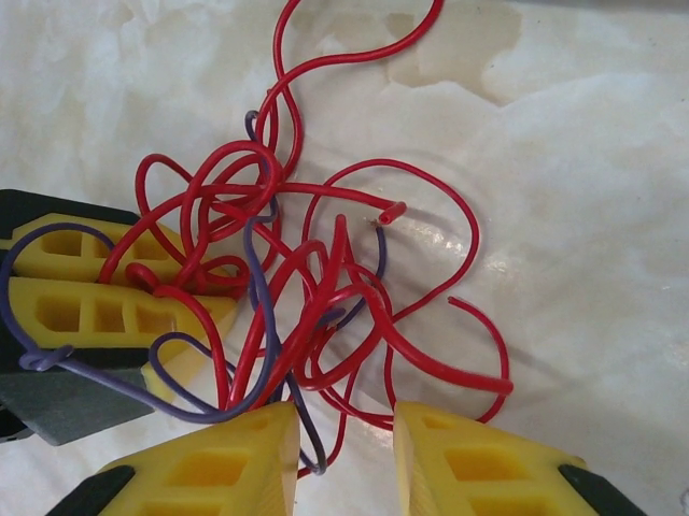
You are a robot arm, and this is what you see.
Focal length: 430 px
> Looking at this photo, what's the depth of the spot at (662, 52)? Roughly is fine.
4 in
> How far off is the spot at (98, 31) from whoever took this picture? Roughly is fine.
8 in
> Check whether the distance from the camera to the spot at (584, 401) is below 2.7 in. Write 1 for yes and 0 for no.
0
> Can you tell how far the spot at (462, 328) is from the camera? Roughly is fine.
5 in
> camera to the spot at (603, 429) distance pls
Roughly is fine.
4 in
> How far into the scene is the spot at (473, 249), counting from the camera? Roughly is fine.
4 in
